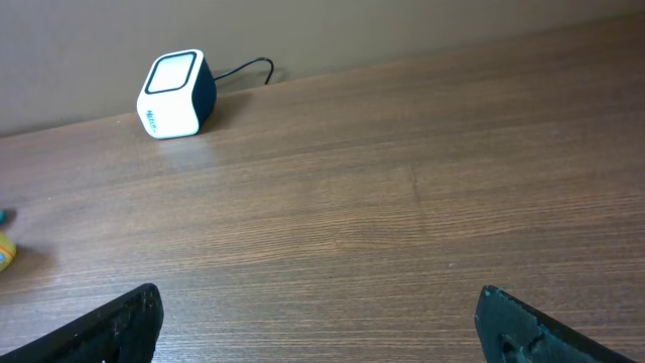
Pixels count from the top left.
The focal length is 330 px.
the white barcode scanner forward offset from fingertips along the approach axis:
15.1 in.
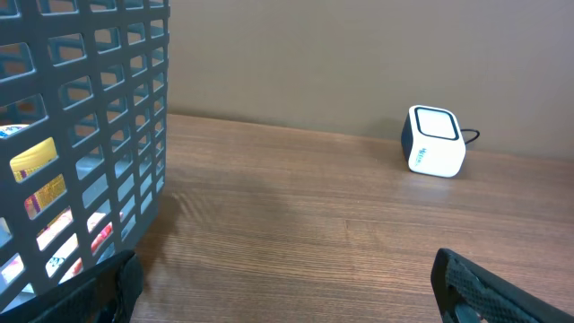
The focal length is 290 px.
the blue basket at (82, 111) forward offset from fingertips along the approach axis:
3.3 in.
